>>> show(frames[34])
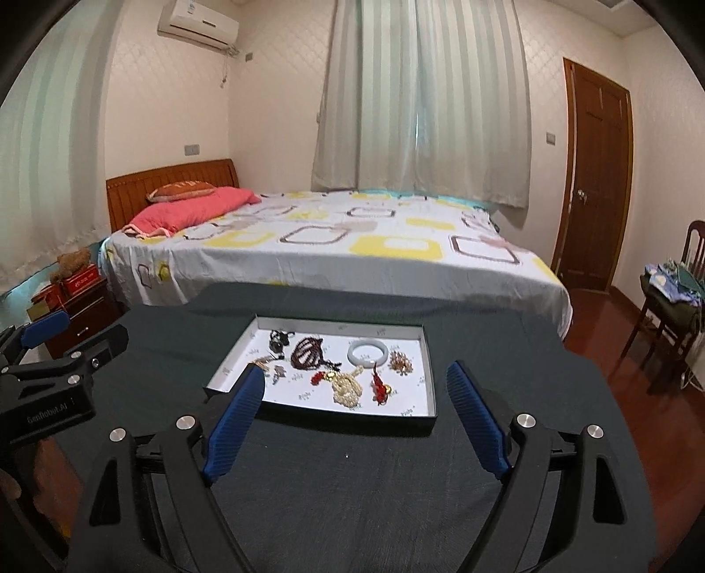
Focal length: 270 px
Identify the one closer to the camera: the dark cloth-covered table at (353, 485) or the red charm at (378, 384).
the dark cloth-covered table
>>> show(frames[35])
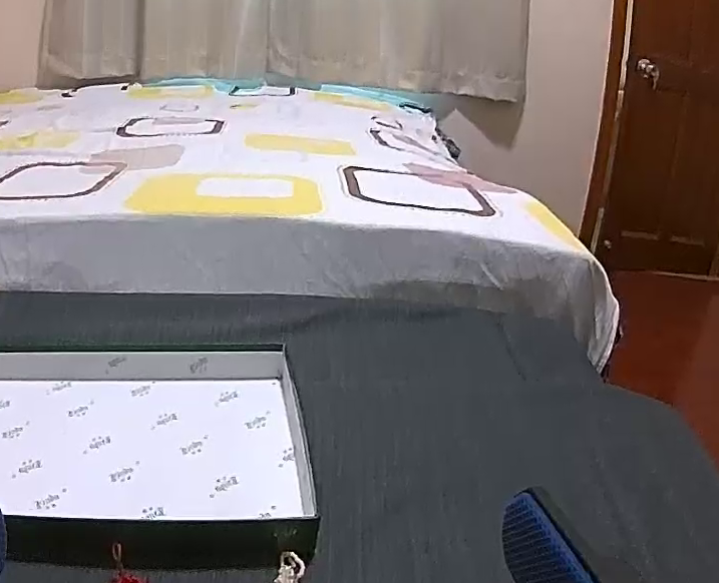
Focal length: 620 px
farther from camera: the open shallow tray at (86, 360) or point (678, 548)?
the open shallow tray at (86, 360)
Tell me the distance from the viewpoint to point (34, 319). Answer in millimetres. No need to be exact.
610 mm
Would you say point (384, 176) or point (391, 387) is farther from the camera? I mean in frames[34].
point (384, 176)
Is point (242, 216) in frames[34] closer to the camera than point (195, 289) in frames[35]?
nope
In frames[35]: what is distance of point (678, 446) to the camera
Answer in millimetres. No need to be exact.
504 mm
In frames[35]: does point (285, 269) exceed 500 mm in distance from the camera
yep
